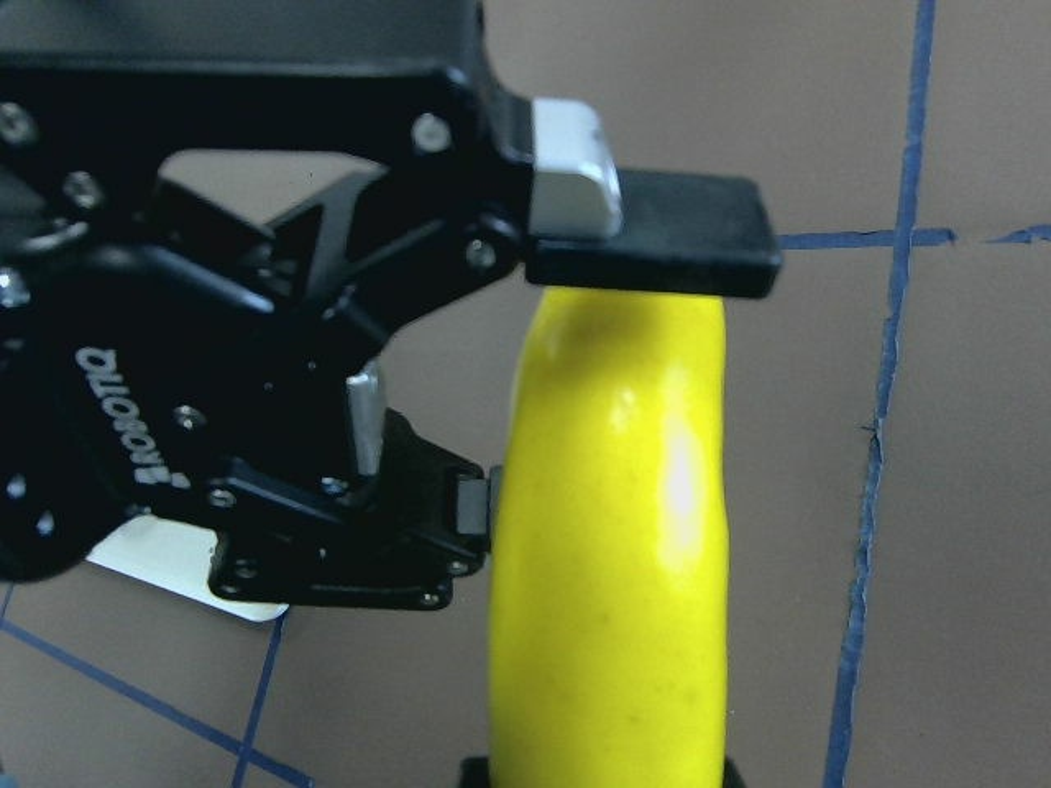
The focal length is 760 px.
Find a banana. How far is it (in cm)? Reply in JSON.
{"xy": [608, 614], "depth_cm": 12.1}
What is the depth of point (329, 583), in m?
0.18
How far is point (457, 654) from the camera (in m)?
0.49
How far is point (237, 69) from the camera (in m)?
0.08
